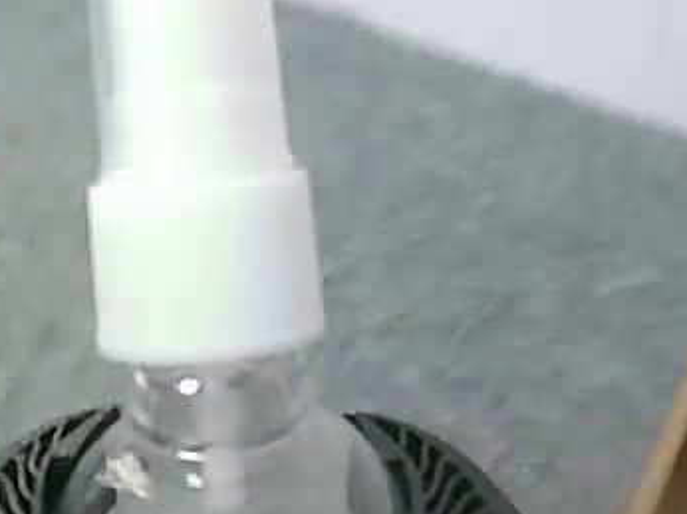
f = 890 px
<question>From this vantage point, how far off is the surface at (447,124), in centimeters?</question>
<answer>49.1cm.</answer>
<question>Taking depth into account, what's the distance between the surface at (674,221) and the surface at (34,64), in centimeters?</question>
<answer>35.3cm.</answer>
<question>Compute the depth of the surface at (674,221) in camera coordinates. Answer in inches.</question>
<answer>17.8in.</answer>
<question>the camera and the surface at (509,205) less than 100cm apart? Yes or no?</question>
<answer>Yes.</answer>
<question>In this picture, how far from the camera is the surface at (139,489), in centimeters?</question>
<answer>10.2cm.</answer>
